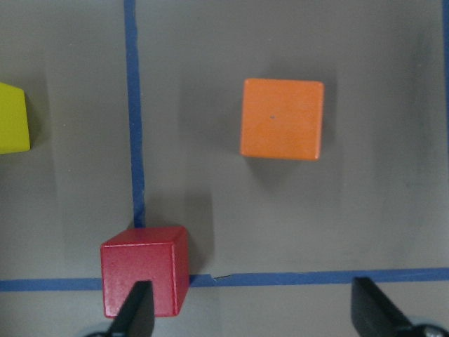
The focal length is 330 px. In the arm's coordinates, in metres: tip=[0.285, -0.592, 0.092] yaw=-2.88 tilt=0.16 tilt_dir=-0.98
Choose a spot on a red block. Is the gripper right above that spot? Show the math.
Red block: pixel (142, 254)
Spot straight below the gripper: (248, 247)
Gap right in the picture ≈ -0.068 m
Gap up in the picture ≈ 0.007 m, ignoring height (the point only appears below the landing spot because of the viewpoint)
Picture right, in the arm's axes = (cos(yaw), sin(yaw)) = (cos(-2.88), sin(-2.88)) = (-0.966, -0.259)
Picture up, in the arm's axes = (-sin(yaw), cos(yaw)) = (0.259, -0.966)
Move = gap right · picture right + gap up · picture up = -0.068 · (-0.966, -0.259) + 0.007 · (0.259, -0.966) = (0.068, 0.011) m
Target = tip + move = (0.285, -0.592) + (0.068, 0.011) = (0.353, -0.581) m
Distance to move = √(0.068² + 0.011²) = 0.069 m
Lined up (within 0.02 m)? 0.069 ≥ 0.02, so no
